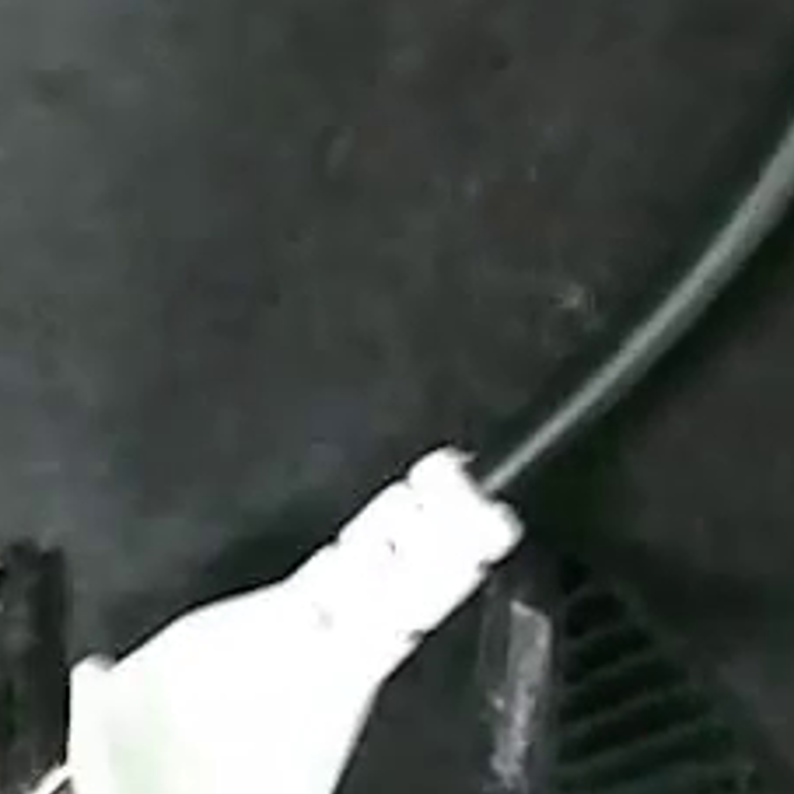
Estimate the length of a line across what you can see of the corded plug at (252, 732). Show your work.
True size ≈ 1.9 cm
Endpoints: (132, 651), (335, 788)
Size in the image = √((335 - 132)² + (788 - 651)²) = 245 px
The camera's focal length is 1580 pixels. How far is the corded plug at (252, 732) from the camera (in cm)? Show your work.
Depth = focal length · true size / size in the image = 1580 · 1.9 / 245 = 12.3 cm
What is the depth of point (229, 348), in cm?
12.6
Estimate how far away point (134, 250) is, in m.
0.126
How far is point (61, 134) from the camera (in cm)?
12.5
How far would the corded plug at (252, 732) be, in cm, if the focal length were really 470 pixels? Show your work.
Depth = focal length · true size / size in the image = 470 · 1.9 / 245 = 3.6 cm
